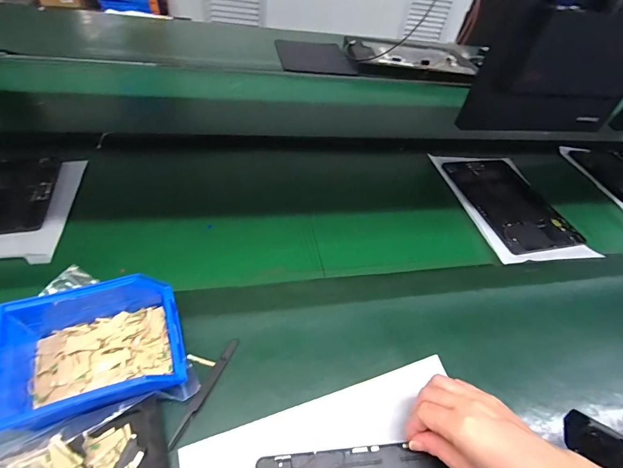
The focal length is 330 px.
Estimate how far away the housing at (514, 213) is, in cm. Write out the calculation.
Edge pixels: (442, 165), (585, 243)
Physical span across the view ~ 29.4 cm
Span in the image = sqrt((585 - 442)**2 + (243 - 165)**2) = 163 px
Distance = focal length * physical span / span in the image = 330 * 29.4 / 163 = 59.5 cm
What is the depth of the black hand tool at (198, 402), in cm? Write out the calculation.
Edge pixels: (238, 339), (168, 448)
Physical span across the view ~ 13.2 cm
Span in the image = sqrt((238 - 168)**2 + (448 - 339)**2) = 130 px
Distance = focal length * physical span / span in the image = 330 * 13.2 / 130 = 33.5 cm
